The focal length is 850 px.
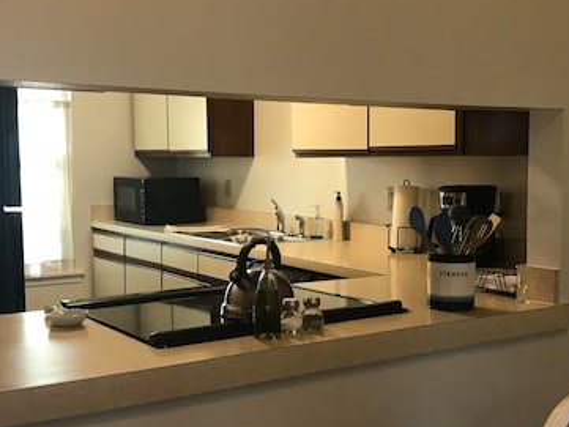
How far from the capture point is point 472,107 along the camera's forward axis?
2.34 m

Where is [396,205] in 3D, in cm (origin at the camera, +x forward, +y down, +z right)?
(376, -3, 50)

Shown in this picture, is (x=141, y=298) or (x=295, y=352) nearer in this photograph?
(x=295, y=352)

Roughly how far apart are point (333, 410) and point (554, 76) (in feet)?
3.85

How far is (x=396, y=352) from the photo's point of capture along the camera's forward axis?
7.06ft

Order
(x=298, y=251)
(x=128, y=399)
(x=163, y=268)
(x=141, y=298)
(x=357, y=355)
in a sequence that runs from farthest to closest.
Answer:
(x=163, y=268) → (x=298, y=251) → (x=141, y=298) → (x=357, y=355) → (x=128, y=399)

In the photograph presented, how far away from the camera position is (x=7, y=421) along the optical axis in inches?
62.2

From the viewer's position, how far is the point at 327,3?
1.99 metres

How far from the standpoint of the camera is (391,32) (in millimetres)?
2110

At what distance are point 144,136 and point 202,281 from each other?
5.75 ft

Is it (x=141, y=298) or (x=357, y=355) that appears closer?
(x=357, y=355)

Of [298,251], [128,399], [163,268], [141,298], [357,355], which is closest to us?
[128,399]

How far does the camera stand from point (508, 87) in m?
2.35

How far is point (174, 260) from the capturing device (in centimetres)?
486

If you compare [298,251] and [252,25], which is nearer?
[252,25]

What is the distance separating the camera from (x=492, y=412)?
2407mm

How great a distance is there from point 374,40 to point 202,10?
48cm

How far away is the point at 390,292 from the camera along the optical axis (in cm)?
273

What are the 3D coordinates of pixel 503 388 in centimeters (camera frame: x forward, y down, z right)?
(243, 51, 64)

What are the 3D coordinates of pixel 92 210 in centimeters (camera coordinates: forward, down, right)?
(597, -2, -134)

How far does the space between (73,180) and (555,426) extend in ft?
15.7

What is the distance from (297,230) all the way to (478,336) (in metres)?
2.50

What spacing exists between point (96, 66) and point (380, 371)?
1040 mm
